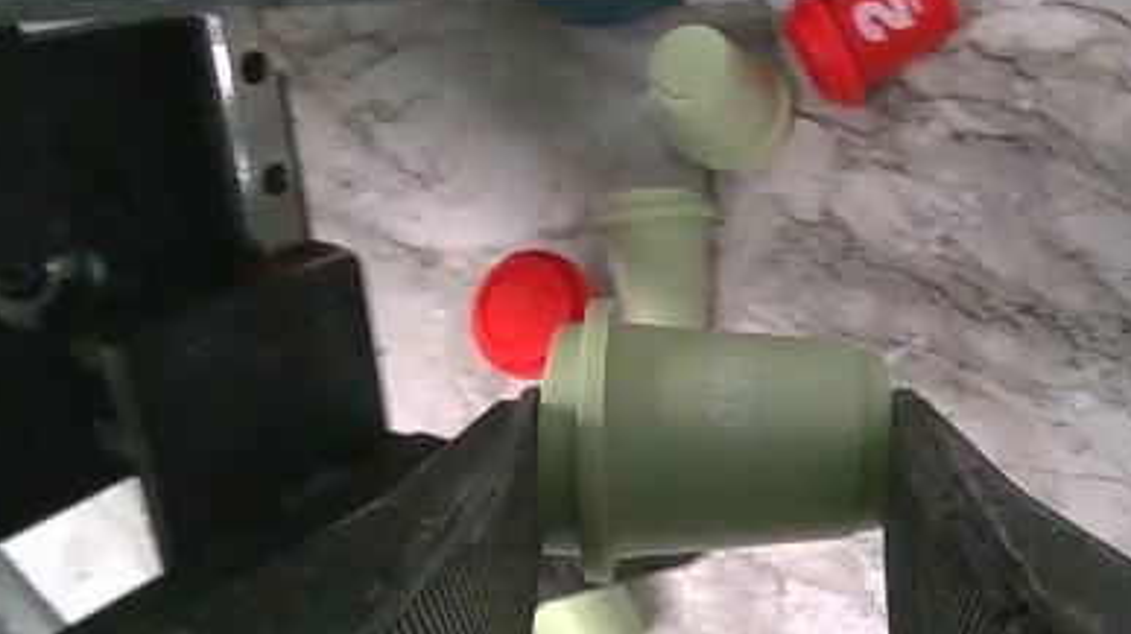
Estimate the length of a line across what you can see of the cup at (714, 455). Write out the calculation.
Physical span ≈ 2.6 cm
Edges: (714, 334), (714, 547)
Apparent span = 547 − 334 = 213 px
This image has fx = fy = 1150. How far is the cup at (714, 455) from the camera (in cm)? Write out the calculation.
Depth = focal length × physical span ÷ apparent span = 1150 × 2.6 ÷ 213 = 14.0 cm
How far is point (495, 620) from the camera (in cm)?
11.1
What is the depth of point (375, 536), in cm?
9.6
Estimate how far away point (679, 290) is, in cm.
32.6
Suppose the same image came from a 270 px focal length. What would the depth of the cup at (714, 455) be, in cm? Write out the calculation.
Depth = focal length × physical span ÷ apparent span = 270 × 2.6 ÷ 213 = 3.3 cm
